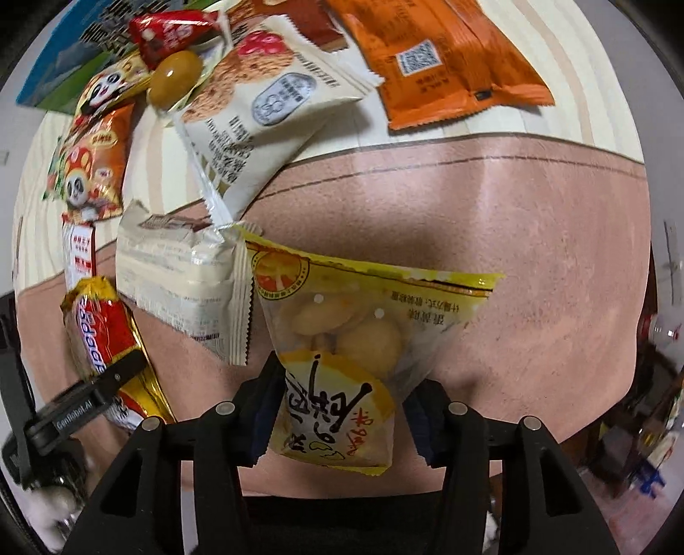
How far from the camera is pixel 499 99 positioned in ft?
0.275

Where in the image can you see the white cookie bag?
(257, 111)

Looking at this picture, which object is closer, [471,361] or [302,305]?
[302,305]

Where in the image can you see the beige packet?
(180, 273)

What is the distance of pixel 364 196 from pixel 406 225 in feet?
0.072

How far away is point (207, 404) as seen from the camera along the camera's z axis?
147 millimetres

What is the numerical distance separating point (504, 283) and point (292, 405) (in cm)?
10.7

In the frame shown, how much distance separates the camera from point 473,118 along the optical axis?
0.091 metres

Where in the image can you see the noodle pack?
(107, 337)

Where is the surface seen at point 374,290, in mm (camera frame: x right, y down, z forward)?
(9, 0, 70)

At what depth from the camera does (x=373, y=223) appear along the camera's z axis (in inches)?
4.30

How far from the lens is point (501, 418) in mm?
122

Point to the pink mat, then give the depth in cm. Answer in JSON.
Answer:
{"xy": [535, 256], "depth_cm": 10.3}

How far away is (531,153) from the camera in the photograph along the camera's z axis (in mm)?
92

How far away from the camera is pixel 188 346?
0.462 feet

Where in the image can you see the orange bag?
(445, 56)

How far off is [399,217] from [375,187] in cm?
1.6

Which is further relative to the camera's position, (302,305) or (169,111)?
(169,111)

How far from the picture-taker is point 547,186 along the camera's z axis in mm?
95

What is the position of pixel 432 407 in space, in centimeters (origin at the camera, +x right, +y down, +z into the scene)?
(2.9, 3.7, 7.5)

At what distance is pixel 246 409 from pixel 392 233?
3.47 inches
